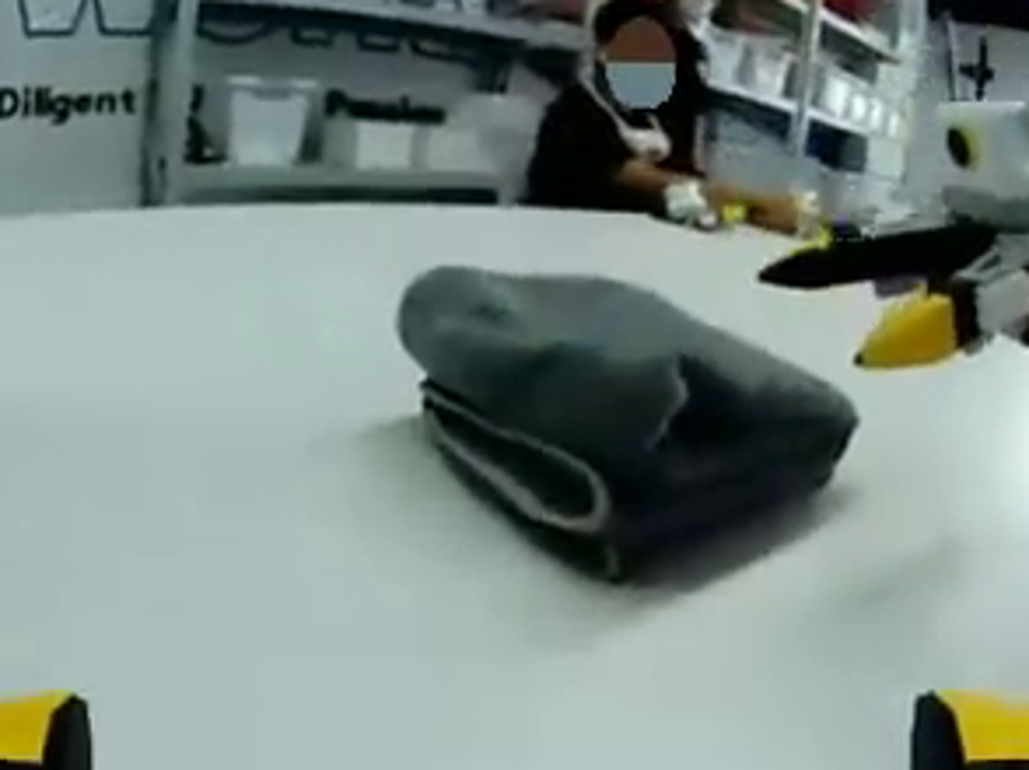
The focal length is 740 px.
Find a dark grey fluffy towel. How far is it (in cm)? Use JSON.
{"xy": [610, 418], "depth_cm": 27.0}
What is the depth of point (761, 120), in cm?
412.1
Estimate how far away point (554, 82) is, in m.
3.27
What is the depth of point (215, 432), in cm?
35.0
